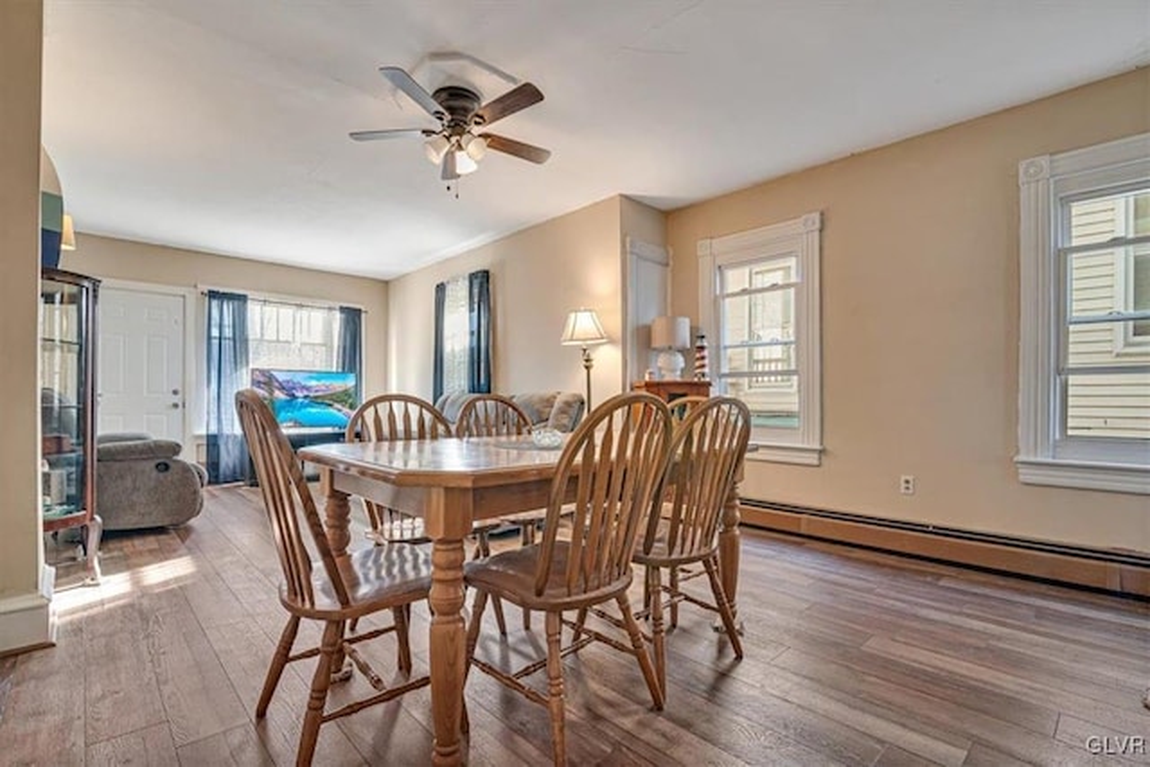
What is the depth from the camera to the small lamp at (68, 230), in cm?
356.5
